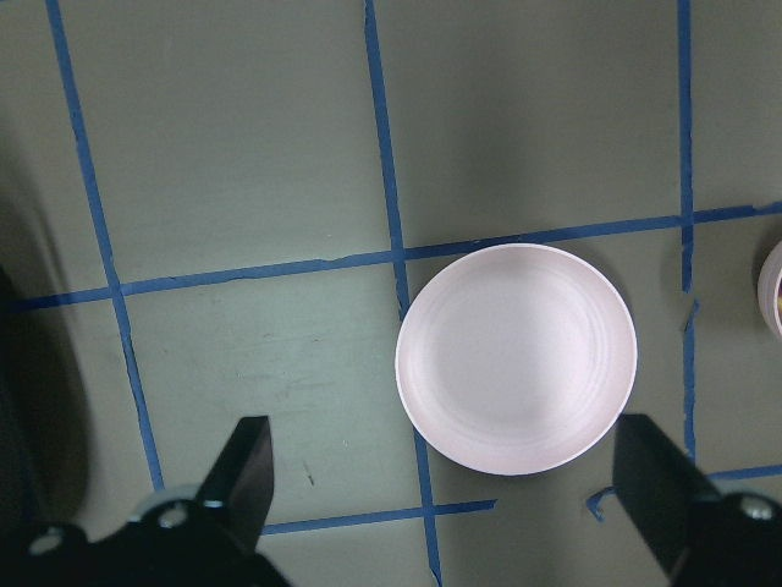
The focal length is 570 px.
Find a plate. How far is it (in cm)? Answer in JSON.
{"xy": [516, 358], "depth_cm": 49.2}
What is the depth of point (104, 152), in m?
0.455
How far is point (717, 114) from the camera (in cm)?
45.5
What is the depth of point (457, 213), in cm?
46.9
